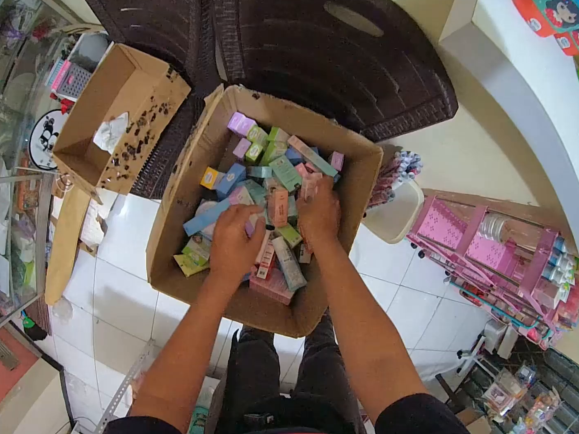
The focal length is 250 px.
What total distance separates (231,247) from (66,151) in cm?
54.1

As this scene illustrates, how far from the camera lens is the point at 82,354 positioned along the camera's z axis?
0.99m

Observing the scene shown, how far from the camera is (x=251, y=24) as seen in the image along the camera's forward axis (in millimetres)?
311

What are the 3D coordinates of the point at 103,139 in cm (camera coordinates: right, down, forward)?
(-51.1, -21.6, 53.4)

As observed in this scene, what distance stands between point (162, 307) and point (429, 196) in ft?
4.52

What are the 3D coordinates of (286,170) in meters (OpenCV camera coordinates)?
(-0.007, -0.105, 0.562)

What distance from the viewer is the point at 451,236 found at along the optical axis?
94.9 centimetres

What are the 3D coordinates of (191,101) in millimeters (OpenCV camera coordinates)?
(-271, -321, 613)

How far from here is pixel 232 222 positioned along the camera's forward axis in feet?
1.31

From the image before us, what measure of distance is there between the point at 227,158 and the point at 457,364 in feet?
7.70

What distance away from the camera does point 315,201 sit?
19.58 inches

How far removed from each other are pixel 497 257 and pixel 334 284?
2.562 ft

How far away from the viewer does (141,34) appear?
0.44m

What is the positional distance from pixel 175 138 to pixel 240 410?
707 mm

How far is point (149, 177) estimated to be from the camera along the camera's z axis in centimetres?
61.9

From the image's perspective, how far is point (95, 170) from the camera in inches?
21.65

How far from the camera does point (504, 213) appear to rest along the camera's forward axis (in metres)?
0.56
